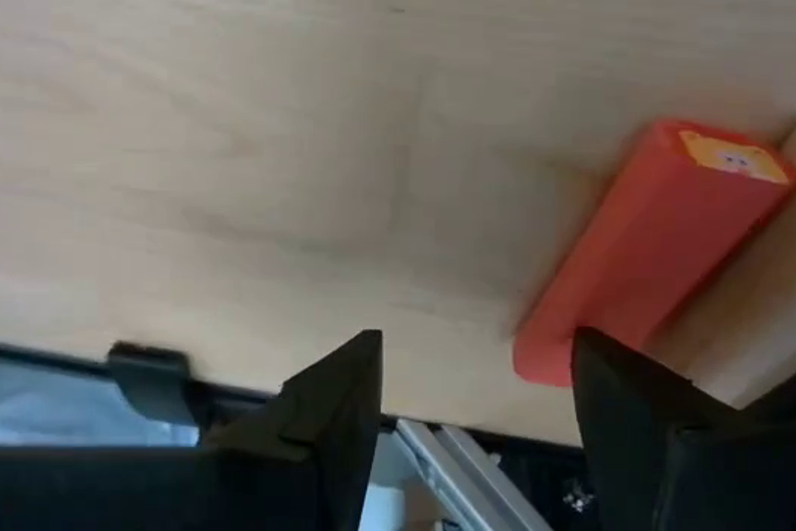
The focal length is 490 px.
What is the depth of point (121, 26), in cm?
8.6
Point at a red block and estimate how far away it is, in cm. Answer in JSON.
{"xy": [703, 182], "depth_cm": 8.3}
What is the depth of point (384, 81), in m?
0.089
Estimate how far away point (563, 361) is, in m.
0.120
